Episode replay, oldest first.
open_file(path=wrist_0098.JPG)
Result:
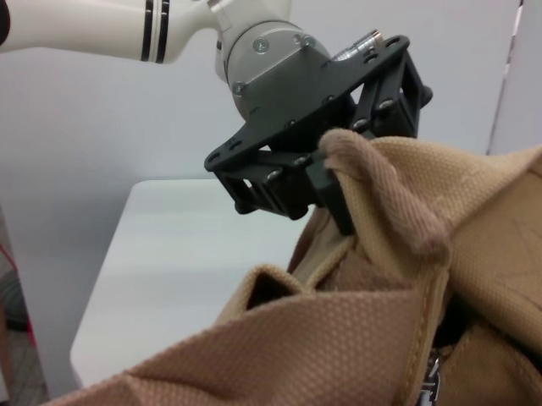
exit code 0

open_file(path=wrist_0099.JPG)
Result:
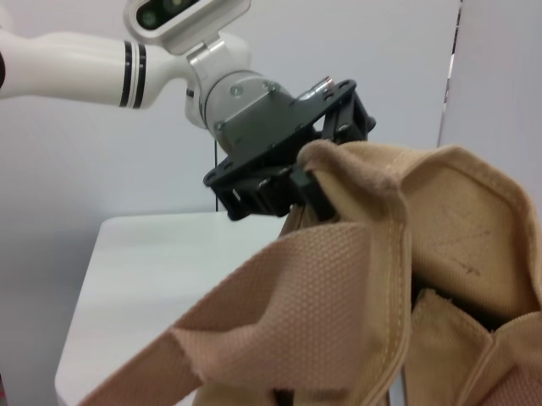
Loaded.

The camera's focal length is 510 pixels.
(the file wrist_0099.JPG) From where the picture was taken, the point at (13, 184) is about 80.2 centimetres away.
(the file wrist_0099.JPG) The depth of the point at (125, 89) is 45.8 centimetres.
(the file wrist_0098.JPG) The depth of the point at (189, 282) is 59.3 centimetres.
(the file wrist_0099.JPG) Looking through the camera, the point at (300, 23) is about 80.9 centimetres away.
